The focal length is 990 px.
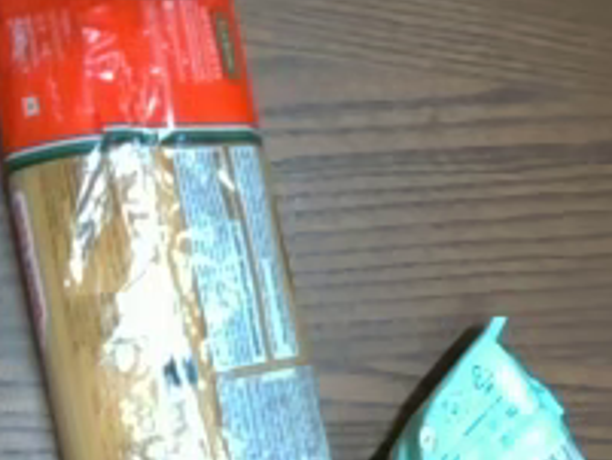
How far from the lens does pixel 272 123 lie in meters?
0.393

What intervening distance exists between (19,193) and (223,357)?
0.083 metres

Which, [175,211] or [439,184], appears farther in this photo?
[439,184]

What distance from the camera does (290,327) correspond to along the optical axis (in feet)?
1.145

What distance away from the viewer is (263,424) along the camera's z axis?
1.096 feet

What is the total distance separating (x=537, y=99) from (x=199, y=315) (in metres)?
0.191

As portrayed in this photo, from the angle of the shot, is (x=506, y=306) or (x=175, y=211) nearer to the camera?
(x=175, y=211)

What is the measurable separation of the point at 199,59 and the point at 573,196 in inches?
6.92

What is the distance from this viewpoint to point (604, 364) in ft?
1.373

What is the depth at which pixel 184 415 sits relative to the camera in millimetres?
326

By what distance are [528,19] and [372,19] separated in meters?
0.076

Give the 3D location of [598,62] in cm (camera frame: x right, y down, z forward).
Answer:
(13.5, -7.8, 45.0)

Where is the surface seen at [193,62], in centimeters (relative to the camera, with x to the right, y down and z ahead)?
(-3.6, -5.5, 35.2)

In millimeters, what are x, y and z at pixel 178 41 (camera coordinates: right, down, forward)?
(-41, -62, 352)

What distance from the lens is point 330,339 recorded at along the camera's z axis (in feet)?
1.252

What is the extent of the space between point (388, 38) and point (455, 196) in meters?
0.070

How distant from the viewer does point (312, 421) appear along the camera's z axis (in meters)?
0.345

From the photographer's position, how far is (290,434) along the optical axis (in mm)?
337

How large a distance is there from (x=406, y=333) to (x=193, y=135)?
11.4 centimetres

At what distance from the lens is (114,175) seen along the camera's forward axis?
334mm
